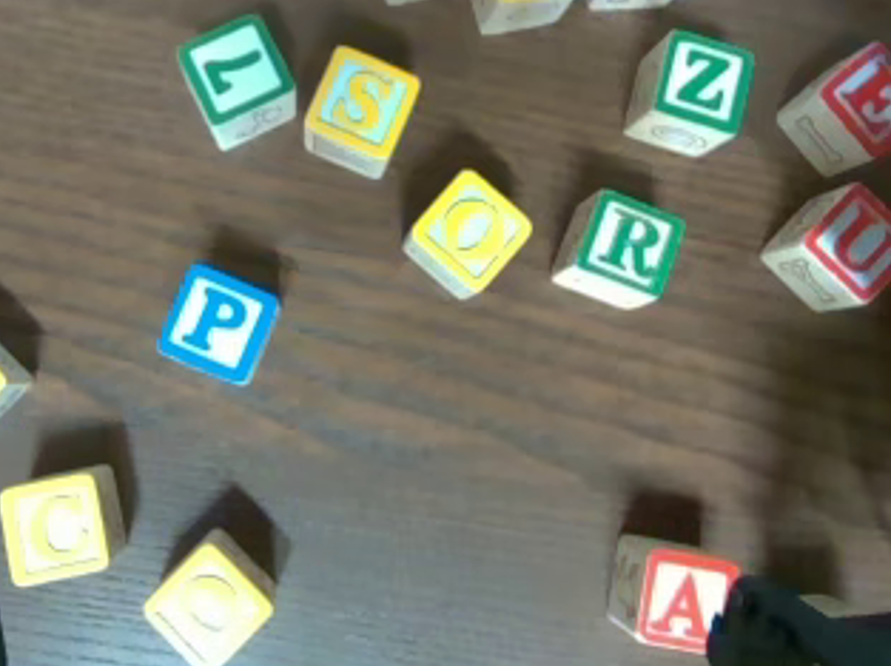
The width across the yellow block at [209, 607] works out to 0.034 meters.
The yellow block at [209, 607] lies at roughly 0.283 meters from the camera.
